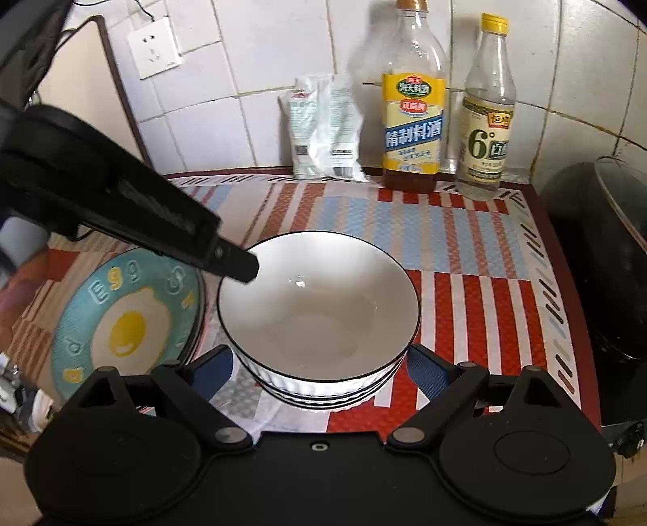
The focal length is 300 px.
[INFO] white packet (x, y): (328, 130)
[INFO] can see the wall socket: yes
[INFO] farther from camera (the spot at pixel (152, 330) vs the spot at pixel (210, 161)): spot at pixel (210, 161)
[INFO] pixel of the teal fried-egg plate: (125, 320)
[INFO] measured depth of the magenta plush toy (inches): not in this picture
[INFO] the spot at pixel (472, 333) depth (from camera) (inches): 9.7
